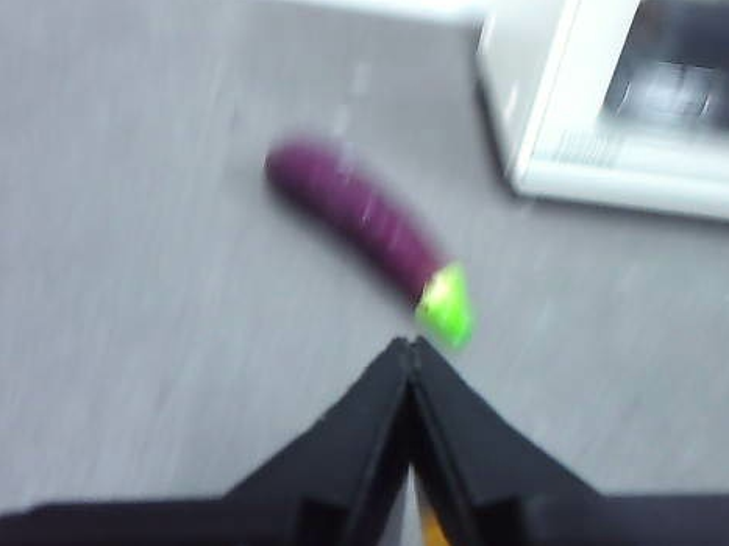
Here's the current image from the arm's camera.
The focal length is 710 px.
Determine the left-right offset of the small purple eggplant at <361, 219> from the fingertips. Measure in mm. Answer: left: 26 mm
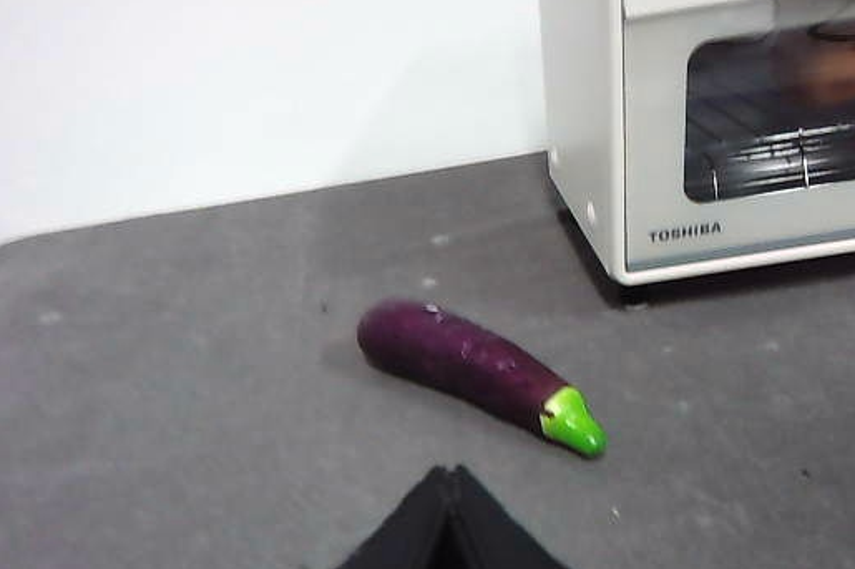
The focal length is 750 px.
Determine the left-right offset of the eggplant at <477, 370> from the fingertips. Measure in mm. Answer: right: 14 mm
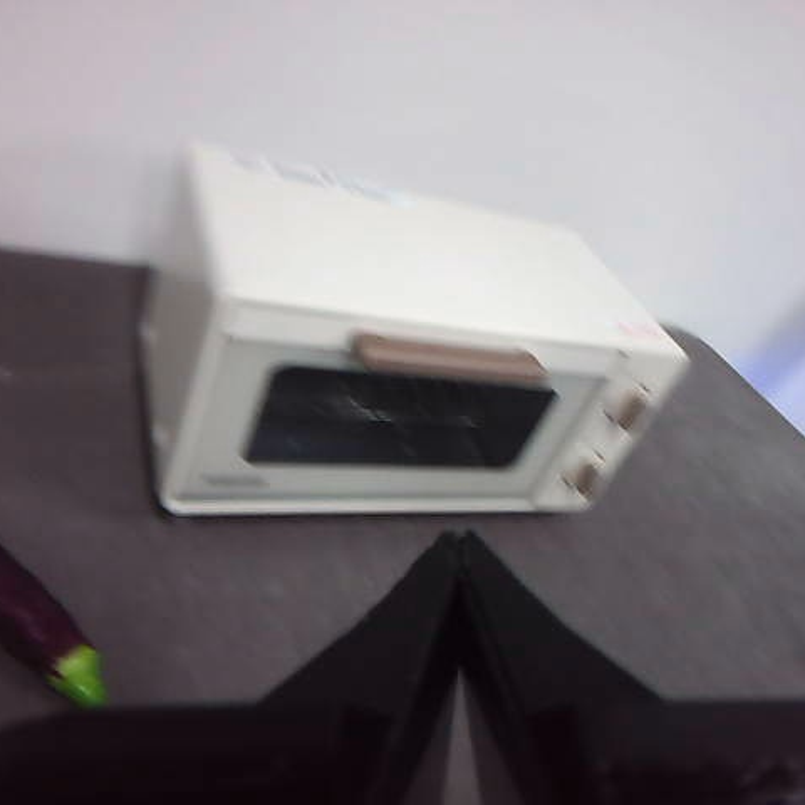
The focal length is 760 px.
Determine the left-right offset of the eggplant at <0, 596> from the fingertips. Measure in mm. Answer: left: 243 mm
